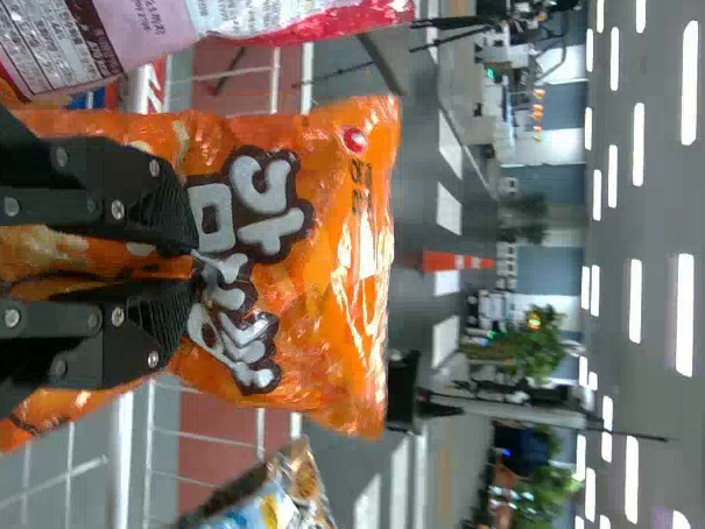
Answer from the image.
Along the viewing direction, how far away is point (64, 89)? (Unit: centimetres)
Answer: About 19.4 centimetres.
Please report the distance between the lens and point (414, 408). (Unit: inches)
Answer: I'd say 124.8 inches.
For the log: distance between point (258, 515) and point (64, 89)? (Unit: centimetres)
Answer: I'd say 20.6 centimetres.
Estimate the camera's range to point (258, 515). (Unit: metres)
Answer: Close to 0.207 metres.
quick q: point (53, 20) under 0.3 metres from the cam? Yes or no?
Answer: yes
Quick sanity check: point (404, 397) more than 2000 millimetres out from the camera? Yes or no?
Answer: yes
